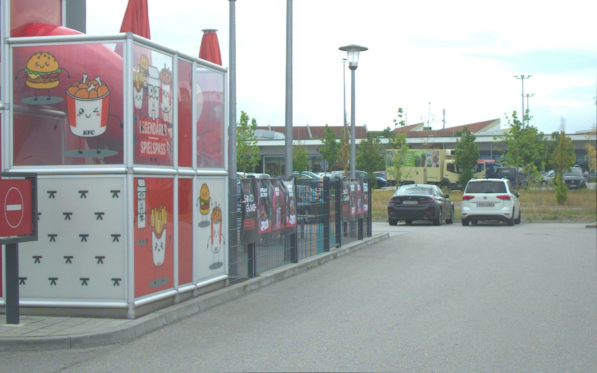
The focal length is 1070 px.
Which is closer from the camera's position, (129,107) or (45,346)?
(45,346)

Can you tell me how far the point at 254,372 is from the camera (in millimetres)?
7813

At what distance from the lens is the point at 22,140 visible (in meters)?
9.92

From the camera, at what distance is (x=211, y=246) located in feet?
38.4

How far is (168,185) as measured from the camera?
1028 cm

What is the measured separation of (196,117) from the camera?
11.1m

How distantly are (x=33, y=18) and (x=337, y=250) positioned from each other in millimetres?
9458

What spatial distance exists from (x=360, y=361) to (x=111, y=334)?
2.11 metres

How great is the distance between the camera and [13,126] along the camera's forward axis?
9.74m

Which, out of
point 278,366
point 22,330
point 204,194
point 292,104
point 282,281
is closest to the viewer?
point 278,366

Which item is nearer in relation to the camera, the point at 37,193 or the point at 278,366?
the point at 278,366

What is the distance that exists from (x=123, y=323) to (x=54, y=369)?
1.57 m

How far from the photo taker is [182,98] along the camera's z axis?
10.6 meters

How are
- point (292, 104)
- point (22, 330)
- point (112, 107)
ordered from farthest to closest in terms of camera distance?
point (292, 104) > point (112, 107) > point (22, 330)

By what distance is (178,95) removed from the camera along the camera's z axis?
10506 millimetres

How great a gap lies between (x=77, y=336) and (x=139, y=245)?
117cm

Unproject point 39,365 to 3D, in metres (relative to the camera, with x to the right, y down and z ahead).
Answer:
(-1.92, 1.36, 7.98)

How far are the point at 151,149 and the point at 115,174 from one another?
1.88 feet

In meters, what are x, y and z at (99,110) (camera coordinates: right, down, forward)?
(-1.79, -0.65, 9.65)

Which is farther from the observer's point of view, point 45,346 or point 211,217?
point 211,217

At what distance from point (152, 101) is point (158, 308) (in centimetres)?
199

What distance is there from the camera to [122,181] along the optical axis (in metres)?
9.58

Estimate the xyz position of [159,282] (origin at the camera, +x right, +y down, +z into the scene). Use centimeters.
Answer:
(-130, 94, 1005)
